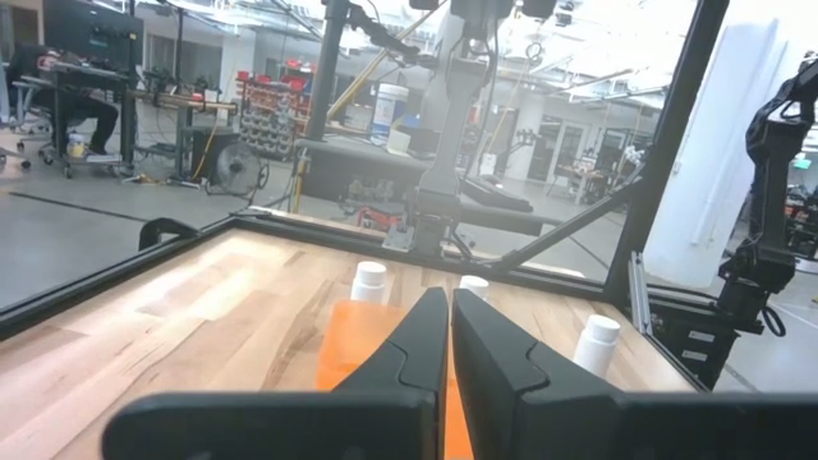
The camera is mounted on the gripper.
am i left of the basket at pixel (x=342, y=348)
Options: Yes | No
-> No
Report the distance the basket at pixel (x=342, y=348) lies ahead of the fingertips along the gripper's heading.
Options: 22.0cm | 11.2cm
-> 22.0cm
